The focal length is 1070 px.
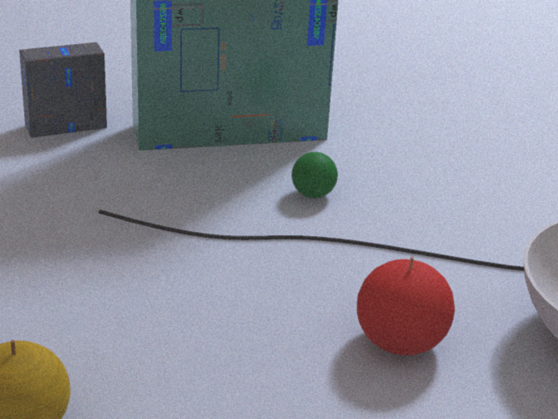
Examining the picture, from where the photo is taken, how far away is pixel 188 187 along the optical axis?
1.000 metres

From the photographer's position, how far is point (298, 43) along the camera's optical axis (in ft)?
3.401

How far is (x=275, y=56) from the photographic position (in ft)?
3.405

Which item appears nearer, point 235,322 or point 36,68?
point 235,322

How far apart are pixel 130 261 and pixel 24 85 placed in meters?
0.265

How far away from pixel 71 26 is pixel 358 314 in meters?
0.699

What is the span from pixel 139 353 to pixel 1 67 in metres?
0.547

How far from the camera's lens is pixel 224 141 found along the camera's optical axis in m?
1.073

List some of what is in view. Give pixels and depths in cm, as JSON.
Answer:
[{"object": "box", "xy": [63, 89], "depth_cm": 105.7}, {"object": "ball", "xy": [314, 174], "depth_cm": 96.7}]

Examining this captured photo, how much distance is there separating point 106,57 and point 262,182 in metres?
0.338

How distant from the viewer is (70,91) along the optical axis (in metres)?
1.061

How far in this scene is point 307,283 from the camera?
87.3 centimetres

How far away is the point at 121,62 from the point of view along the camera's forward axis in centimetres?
124.4

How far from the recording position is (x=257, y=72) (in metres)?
1.043

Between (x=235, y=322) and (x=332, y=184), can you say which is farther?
(x=332, y=184)

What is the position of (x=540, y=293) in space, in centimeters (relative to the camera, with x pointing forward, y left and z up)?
(76.9, -18.8, -6.1)

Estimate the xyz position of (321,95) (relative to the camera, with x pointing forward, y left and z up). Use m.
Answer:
(1.071, -0.043, 0.114)
